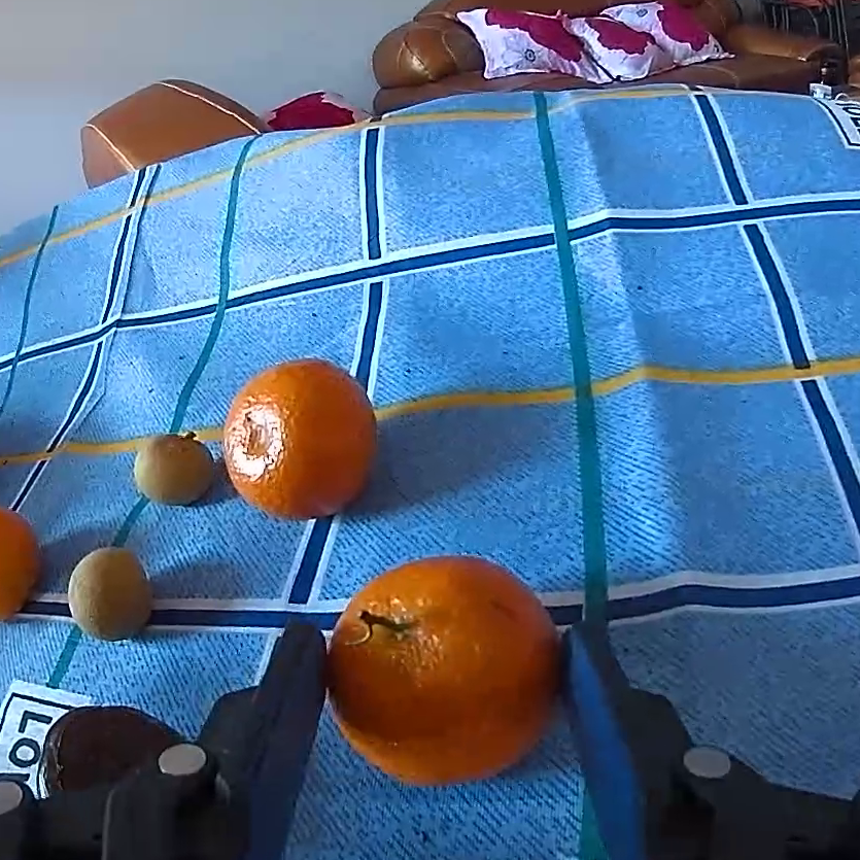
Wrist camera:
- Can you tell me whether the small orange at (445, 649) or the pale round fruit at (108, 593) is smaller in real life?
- the pale round fruit
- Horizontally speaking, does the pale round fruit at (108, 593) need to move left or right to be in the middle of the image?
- right
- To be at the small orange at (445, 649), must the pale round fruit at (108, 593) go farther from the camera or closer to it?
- closer
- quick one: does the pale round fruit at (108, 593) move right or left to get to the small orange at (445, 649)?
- right
